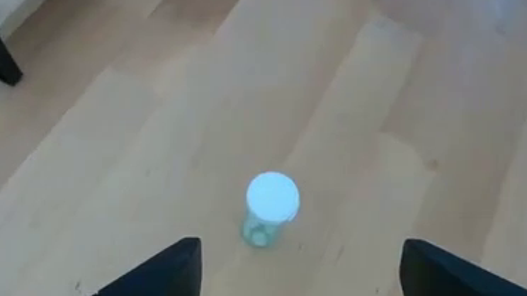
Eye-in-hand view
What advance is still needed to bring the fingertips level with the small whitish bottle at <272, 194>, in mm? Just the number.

117

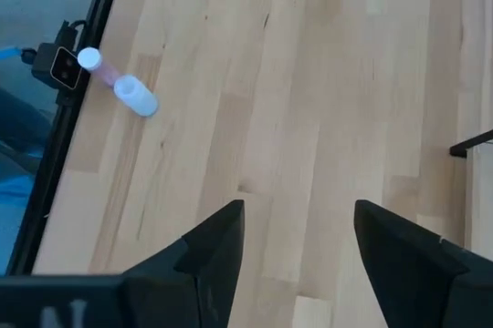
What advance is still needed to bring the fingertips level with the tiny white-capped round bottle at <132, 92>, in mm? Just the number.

261

